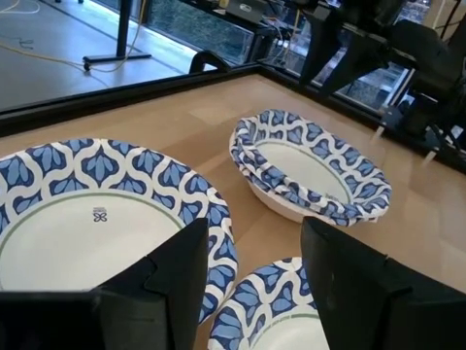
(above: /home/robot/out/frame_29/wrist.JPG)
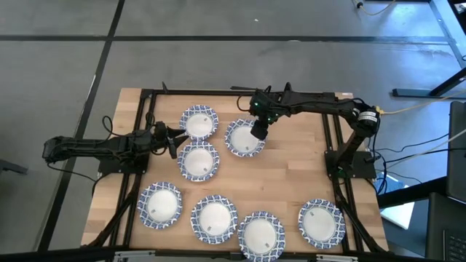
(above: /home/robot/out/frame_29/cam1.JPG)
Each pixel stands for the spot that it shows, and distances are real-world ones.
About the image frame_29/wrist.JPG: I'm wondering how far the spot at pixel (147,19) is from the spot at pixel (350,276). approx. 416.8 cm
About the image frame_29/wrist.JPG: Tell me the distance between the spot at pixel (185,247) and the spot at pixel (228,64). approx. 62.4 cm
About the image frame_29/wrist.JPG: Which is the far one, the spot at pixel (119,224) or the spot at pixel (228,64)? the spot at pixel (228,64)
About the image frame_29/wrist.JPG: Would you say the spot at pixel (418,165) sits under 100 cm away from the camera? yes
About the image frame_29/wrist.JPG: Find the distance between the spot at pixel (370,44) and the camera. approx. 33.0 cm
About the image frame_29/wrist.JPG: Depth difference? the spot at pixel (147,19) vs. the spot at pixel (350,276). approx. 358.9 cm
